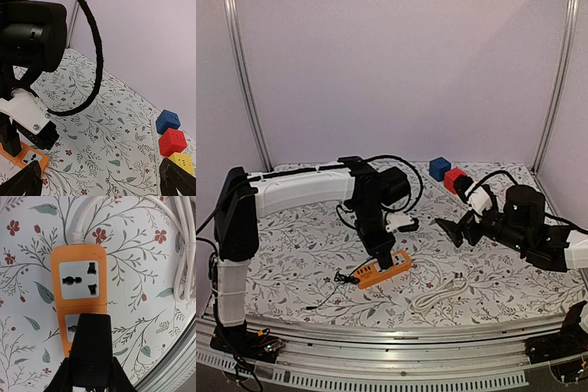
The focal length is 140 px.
1. Which one is deeper in the image, the surface at 99,244 or the orange power strip at 78,278? Use a full sentence.
Measured from the camera, the farther of the orange power strip at 78,278 and the surface at 99,244 is the surface at 99,244.
2. What depth does the camera see the black plug at 90,347 at? (Unit: millimeters) A rough figure will do. Use a full sentence.
In camera coordinates, the black plug at 90,347 has a depth of 79 millimeters.
3. Judging from the image, how far is the black plug at 90,347 from the orange power strip at 78,278? (Unit: millimeters) A rough figure will do. Use a full sentence.
As the crow flies, the black plug at 90,347 to the orange power strip at 78,278 is 63 millimeters.
4. If you stretched a string from the surface at 64,335 straight to the surface at 144,209, how long would it be? (Unit: millimeters) A rough figure will do. Use a full sentence.
As the crow flies, the surface at 64,335 to the surface at 144,209 is 165 millimeters.
5. Can you tell how far the surface at 144,293 is from the camera? (Unit: millimeters) A rough figure will do. Use a full sentence.
Looking through the camera, the surface at 144,293 is about 167 millimeters away.
6. Tell me how far into the scene the surface at 156,359 sits, measured from the camera. (Unit: millimeters) A rough figure will do. Use a full sentence.
Looking through the camera, the surface at 156,359 is about 216 millimeters away.
7. For this image, determine the depth of the surface at 144,209. (Unit: millimeters) A rough figure will do. Use a full sentence.
The picture puts the surface at 144,209 at a depth of 132 millimeters.
